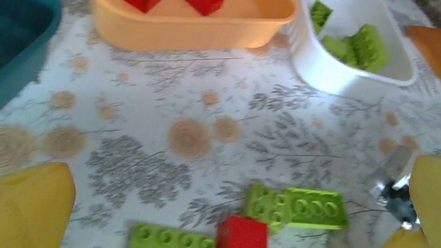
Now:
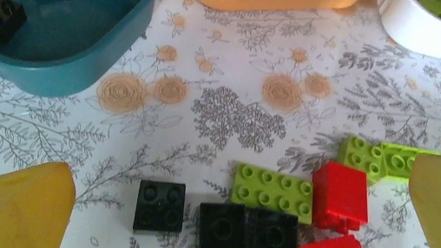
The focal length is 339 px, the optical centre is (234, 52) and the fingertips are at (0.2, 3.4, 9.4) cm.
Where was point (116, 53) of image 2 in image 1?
[0, 101]
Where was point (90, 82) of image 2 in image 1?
out of view
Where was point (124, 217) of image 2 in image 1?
out of view
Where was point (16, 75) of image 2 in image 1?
out of view
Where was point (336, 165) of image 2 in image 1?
[239, 218]
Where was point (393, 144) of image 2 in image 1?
[298, 188]
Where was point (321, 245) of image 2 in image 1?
out of view
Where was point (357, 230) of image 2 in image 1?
out of view
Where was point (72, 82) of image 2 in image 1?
out of view
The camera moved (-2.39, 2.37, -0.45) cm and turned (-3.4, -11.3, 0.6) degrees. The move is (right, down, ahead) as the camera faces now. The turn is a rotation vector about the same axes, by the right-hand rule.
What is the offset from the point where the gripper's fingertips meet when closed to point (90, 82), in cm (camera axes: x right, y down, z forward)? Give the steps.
Same point in image 1: out of view, so can't triangulate
Estimated depth ≈ 26.9 cm
Right of the camera = (x - centre x) × depth / focal length = (90 - 234) × 26.9 / 339 = -11.4 cm
Down from the camera = (y - centre y) × depth / focal length = (82 - 52) × 26.9 / 339 = 2.4 cm
Offset = (right, down, depth) - fingertips = (-11.4, 2.4, 26.9) - (0.2, 3.4, 9.4) = (-11.6, -1.0, 17.5) cm
Between the fingers? no
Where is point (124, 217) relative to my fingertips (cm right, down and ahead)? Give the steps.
Same point in image 1: out of view, so can't triangulate
Estimated depth ≈ 23.3 cm
Right of the camera ≈ -7.6 cm
Down from the camera ≈ 11.5 cm
Offset = (right, down, depth) - fingertips = (-7.6, 11.5, 23.3) - (0.2, 3.4, 9.4) = (-7.8, 8.1, 13.9) cm
Between the fingers? no
